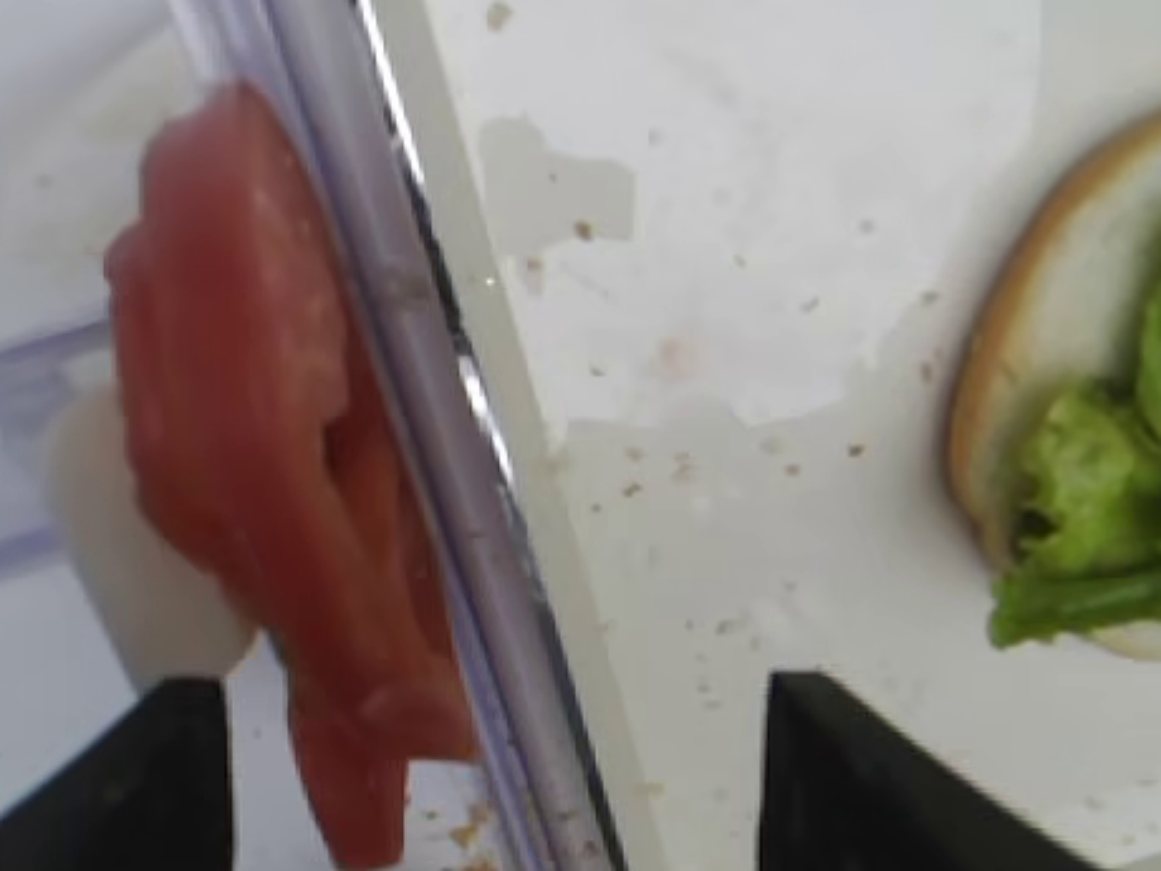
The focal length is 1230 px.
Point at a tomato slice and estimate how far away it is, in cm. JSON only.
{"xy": [266, 460], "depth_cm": 13.0}
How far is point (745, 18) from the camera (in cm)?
17.8
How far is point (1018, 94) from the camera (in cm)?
18.7
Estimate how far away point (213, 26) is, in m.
0.171
